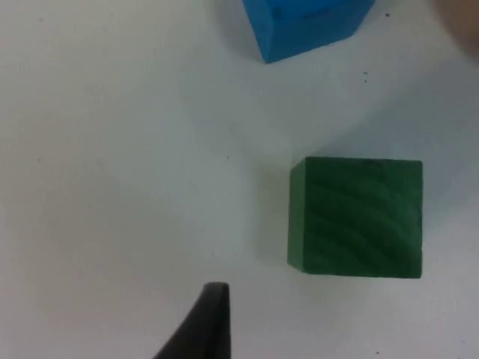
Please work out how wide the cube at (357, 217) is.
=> About 63 millimetres.
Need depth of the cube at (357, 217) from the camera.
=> I'd say 192 millimetres.
